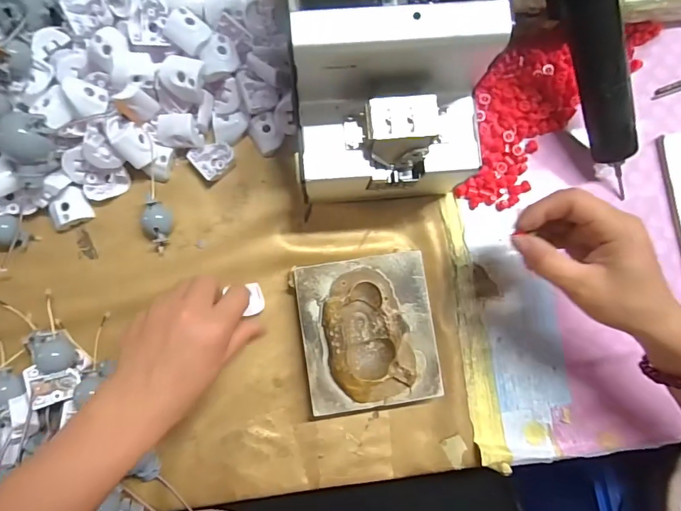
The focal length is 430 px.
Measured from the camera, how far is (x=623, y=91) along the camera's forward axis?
1.108 ft

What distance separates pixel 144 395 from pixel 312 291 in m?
0.14

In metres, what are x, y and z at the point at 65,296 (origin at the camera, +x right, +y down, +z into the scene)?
(-0.228, 0.034, 0.355)

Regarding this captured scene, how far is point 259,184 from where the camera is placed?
1.222 ft

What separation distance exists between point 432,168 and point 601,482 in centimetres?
77.9

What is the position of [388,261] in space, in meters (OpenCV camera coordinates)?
(0.038, 0.005, 0.347)

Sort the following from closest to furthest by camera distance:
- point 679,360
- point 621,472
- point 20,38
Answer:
point 679,360 → point 20,38 → point 621,472

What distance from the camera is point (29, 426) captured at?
302 millimetres

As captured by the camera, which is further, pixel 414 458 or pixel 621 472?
pixel 621 472

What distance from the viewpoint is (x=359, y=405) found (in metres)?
0.34

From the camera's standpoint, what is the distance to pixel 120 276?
1.175 feet

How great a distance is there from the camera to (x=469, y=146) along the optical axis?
11.94 inches

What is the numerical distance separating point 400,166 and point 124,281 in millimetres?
245

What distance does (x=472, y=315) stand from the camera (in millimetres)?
367

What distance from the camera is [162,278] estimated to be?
1.174 feet

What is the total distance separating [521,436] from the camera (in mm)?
362

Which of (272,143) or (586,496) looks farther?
(586,496)

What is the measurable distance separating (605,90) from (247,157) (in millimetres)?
293

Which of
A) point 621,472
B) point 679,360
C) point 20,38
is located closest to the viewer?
point 679,360

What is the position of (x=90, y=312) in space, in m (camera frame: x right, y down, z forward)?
(-0.206, 0.047, 0.353)

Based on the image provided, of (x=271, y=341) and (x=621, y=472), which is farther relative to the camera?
(x=621, y=472)

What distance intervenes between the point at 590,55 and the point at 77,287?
0.45 metres
